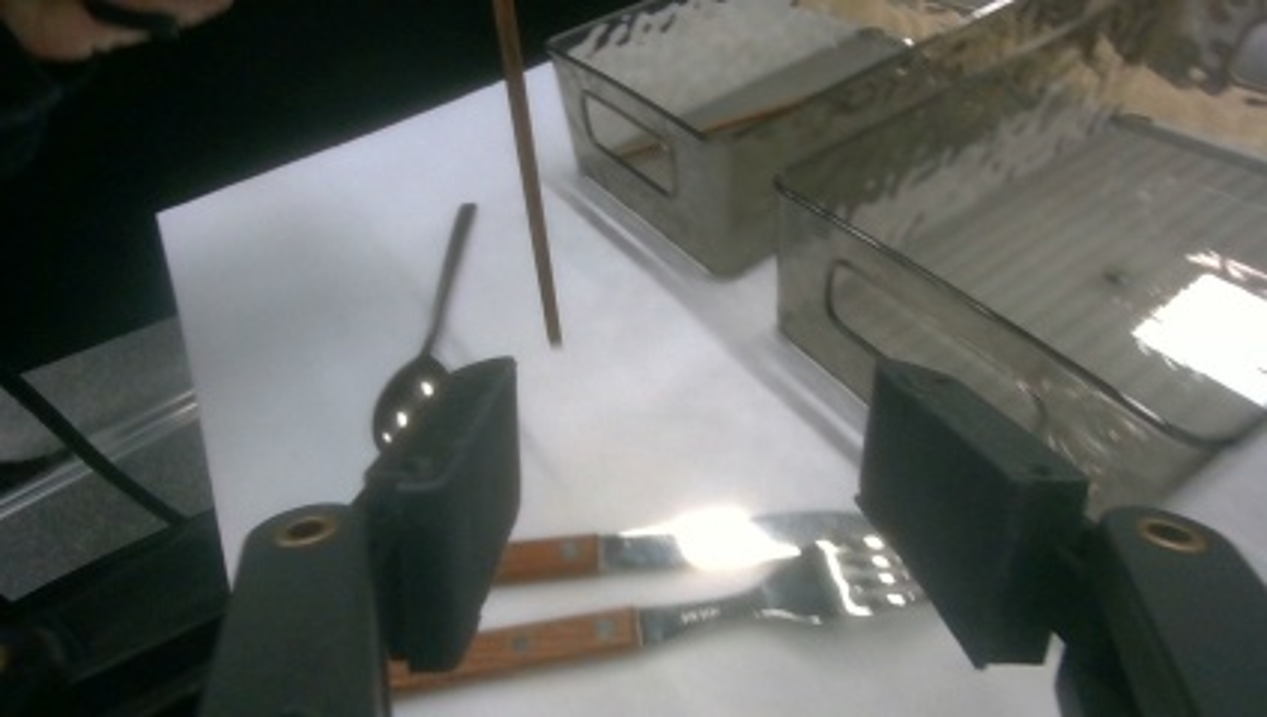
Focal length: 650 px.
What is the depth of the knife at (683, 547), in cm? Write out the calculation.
Real size ≈ 1.7 cm
Opposite edges: (681, 518), (685, 566)
Size in the image = √((685 - 681)² + (566 - 518)²) = 48 px
Distance from the camera = focal length × real size / size in the image = 650 × 1.7 / 48 = 23.0 cm
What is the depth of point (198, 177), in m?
1.045
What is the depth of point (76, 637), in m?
0.297
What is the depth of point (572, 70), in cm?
33.7
